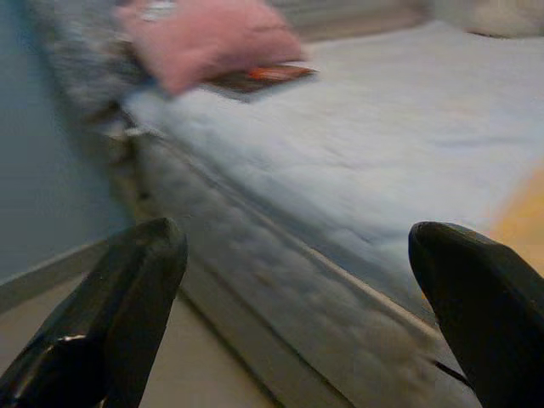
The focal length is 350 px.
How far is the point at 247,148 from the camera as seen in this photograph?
524 millimetres

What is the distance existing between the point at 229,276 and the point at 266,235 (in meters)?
0.18

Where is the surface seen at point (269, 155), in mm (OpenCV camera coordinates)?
(0, -66, 494)

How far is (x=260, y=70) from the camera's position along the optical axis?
2.573 feet

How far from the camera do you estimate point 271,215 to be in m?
0.46

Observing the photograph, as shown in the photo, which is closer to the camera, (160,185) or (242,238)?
(242,238)

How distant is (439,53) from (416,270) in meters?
0.99

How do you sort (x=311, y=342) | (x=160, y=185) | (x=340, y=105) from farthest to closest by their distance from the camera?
(x=160, y=185), (x=340, y=105), (x=311, y=342)

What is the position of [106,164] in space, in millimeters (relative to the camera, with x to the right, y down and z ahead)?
(-473, -111, 1008)

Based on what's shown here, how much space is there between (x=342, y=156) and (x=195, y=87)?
41.4cm

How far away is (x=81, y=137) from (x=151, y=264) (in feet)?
3.32

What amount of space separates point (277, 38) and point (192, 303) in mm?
724

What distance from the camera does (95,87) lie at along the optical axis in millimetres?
774

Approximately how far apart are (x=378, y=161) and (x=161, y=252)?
1.289ft

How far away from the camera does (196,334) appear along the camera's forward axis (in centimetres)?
87.7

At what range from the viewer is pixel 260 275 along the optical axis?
51.7cm

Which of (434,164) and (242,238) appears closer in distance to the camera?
(434,164)

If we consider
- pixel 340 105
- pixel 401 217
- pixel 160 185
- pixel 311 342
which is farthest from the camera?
pixel 160 185

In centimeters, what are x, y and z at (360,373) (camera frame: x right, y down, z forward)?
(10.6, 19.8, 39.8)

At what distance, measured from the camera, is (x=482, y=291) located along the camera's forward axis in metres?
0.07

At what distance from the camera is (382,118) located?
531 mm

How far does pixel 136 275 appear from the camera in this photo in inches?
2.68

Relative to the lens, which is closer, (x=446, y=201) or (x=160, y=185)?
(x=446, y=201)
